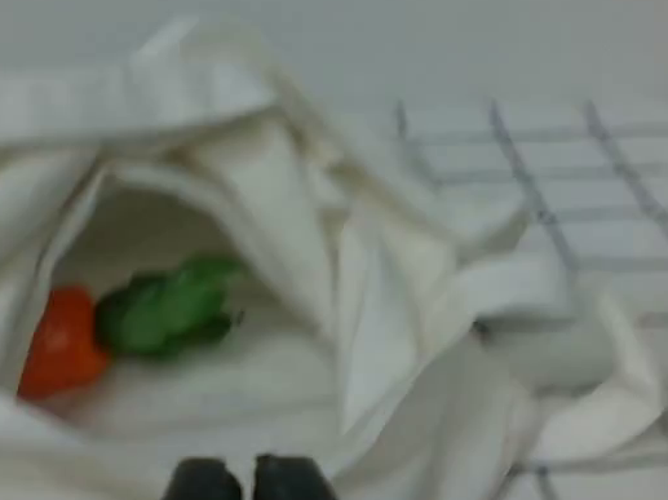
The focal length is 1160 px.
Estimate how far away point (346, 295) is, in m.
0.381
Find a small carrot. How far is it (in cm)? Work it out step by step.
Pixel: (65, 341)
Edges: (57, 395), (89, 293)
Span in pixels = sqrt((89 - 57)**2 + (395 - 293)**2) = 107 px
True span ~ 3.7 cm
Depth = focal length * true span / span in pixels = 1160 * 3.7 / 107 = 40.1 cm
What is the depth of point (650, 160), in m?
0.554
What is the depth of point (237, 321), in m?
0.446
